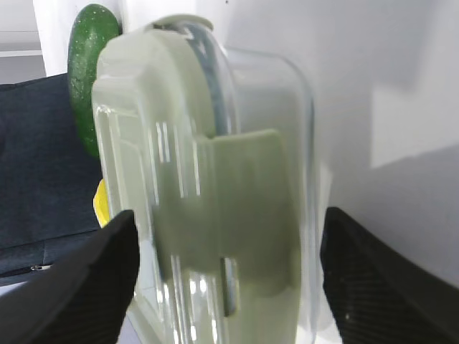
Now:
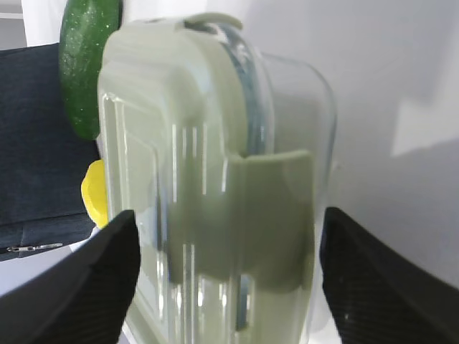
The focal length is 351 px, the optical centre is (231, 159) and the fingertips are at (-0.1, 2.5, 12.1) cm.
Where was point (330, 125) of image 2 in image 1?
[307, 114]
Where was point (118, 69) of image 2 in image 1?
[105, 80]
